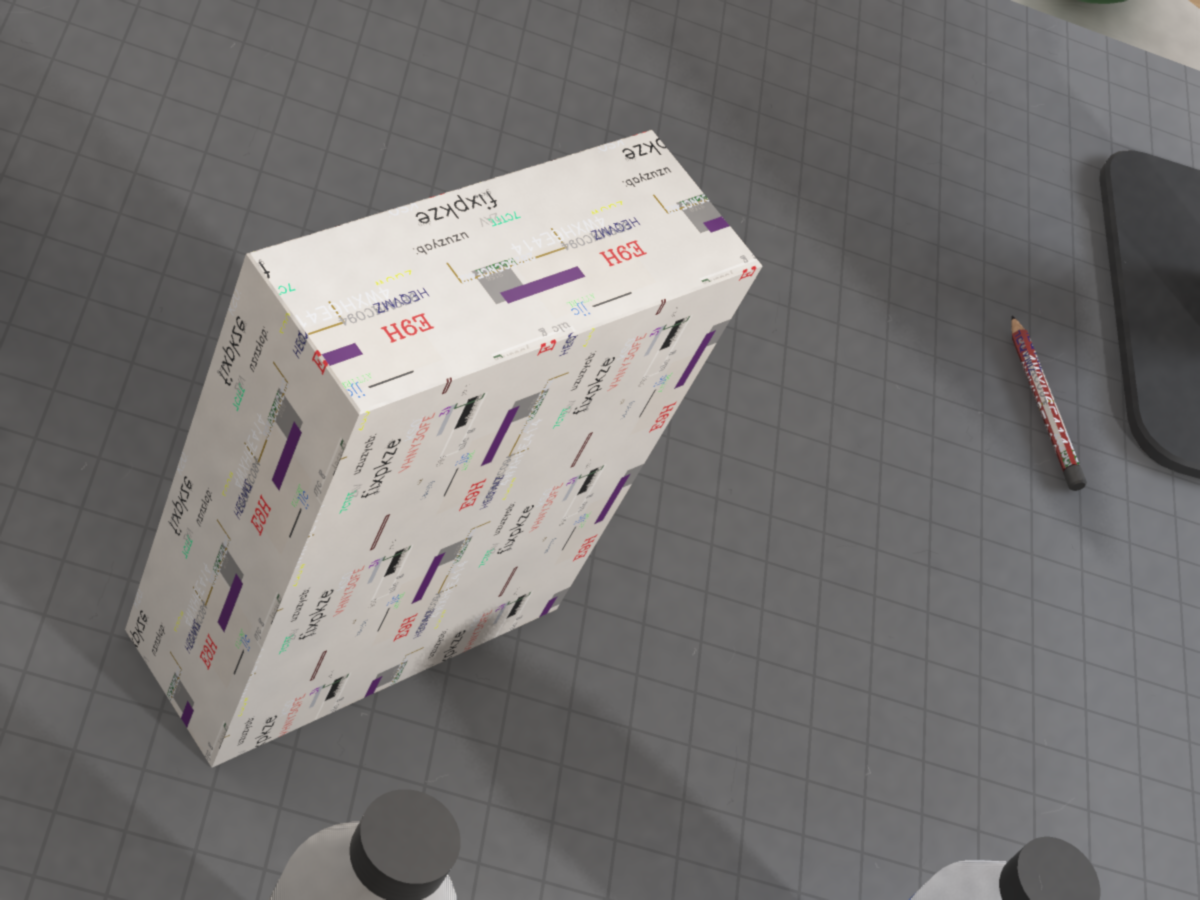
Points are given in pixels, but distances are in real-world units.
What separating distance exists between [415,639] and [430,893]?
194 mm

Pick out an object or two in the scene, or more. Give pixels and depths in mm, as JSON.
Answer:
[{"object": "pencil", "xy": [1047, 407], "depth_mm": 1053}]

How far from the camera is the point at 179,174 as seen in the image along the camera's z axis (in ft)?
3.17

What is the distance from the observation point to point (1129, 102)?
4.056ft

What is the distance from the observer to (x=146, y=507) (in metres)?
0.86

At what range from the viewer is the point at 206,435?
0.72m

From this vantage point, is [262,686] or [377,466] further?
[262,686]

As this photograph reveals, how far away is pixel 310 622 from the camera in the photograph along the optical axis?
74.3 centimetres

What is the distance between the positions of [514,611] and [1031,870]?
0.24 metres

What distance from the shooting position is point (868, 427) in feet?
3.33

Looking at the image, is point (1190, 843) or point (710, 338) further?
point (1190, 843)

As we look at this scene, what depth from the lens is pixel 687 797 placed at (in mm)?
862

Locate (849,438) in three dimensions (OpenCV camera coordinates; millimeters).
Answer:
(115, -5, 1007)

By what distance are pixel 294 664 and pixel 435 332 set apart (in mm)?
161

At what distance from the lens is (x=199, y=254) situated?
94.2 centimetres

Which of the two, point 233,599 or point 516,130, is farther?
point 516,130

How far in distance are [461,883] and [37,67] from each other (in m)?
0.42

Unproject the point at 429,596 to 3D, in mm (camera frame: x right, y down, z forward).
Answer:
(-62, 53, 792)
